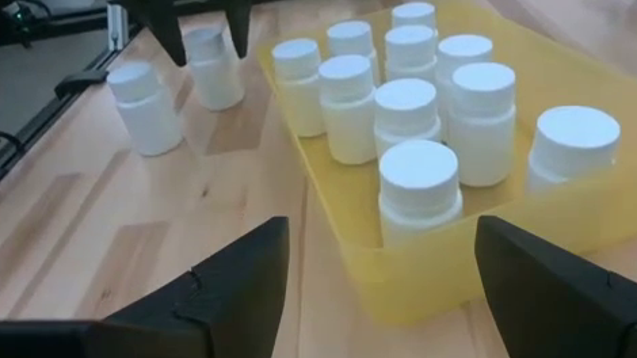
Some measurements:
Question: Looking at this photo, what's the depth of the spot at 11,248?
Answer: The depth is 0.321 meters.

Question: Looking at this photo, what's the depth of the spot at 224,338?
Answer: The depth is 0.066 meters.

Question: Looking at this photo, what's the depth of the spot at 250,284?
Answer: The depth is 0.076 meters.

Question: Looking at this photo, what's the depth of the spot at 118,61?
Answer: The depth is 0.593 meters.

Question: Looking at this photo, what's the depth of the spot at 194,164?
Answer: The depth is 0.363 meters.

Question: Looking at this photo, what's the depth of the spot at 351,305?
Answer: The depth is 0.234 meters.

